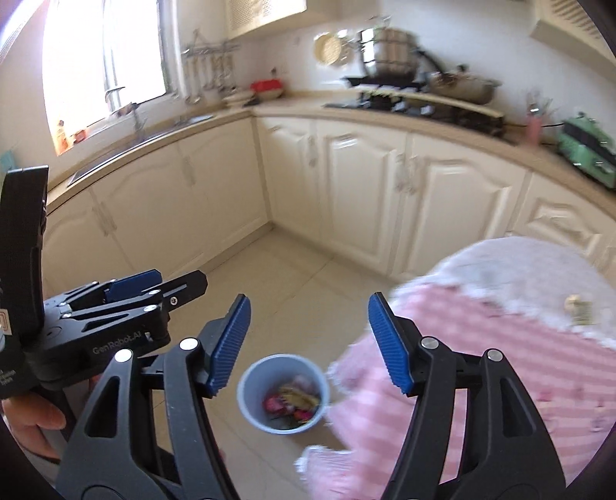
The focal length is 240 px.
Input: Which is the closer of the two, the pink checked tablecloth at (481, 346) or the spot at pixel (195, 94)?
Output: The pink checked tablecloth at (481, 346).
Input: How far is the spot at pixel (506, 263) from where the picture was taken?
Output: 24.7 cm.
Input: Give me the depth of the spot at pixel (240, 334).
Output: 9.8 cm.
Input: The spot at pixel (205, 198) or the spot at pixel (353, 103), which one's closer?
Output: The spot at pixel (353, 103).
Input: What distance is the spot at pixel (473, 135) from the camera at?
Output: 51.0 cm.
